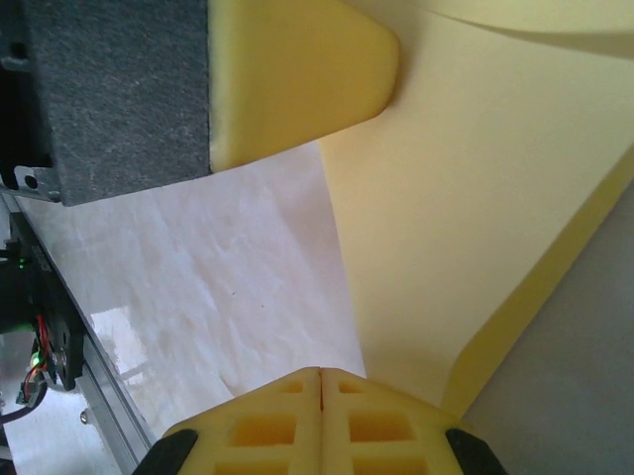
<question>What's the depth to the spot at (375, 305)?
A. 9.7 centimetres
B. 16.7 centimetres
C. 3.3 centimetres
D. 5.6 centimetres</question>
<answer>A</answer>
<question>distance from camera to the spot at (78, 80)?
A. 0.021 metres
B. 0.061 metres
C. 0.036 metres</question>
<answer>B</answer>
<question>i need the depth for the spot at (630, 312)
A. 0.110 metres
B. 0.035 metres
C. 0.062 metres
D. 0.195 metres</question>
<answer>C</answer>
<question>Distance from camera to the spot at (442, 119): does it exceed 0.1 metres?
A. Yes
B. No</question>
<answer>B</answer>
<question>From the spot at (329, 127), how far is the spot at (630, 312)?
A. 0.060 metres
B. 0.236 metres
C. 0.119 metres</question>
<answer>A</answer>
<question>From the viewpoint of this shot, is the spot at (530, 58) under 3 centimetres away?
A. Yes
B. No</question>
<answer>B</answer>
